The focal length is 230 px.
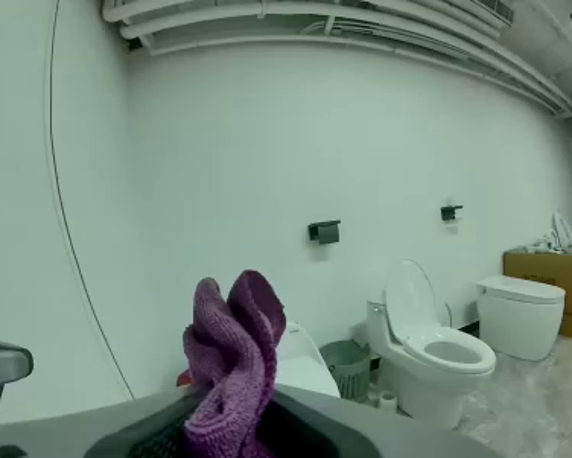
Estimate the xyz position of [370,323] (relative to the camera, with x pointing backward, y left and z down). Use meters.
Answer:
(-1.306, -0.523, 0.545)

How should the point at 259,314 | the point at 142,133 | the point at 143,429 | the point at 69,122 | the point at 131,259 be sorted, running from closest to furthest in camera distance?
the point at 143,429, the point at 259,314, the point at 69,122, the point at 131,259, the point at 142,133

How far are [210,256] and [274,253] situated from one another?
39.8cm

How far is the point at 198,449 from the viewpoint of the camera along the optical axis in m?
0.051

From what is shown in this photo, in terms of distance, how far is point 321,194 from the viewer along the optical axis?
1535 mm

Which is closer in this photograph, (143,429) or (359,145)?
(143,429)

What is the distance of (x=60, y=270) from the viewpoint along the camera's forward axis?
19.25 inches

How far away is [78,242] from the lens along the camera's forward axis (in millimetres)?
611

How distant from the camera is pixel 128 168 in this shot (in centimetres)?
119.7

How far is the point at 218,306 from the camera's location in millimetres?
104

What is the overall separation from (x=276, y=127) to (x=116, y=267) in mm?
1281

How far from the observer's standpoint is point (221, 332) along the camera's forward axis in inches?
3.70

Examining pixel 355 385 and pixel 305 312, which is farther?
pixel 305 312

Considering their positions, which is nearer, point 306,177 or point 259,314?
point 259,314

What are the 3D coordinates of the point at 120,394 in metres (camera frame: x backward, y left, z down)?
(-0.598, 0.622, 0.640)

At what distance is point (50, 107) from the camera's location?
53.1cm

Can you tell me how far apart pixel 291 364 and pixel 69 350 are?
89.8 centimetres

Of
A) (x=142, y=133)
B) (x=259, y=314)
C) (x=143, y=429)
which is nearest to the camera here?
(x=143, y=429)

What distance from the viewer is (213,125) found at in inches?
55.97

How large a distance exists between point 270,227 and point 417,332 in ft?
3.422

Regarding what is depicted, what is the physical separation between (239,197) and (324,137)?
71.6 cm

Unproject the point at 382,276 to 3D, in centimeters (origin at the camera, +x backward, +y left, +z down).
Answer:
(-158.4, -68.4, 31.2)

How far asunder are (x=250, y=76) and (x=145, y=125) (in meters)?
0.800
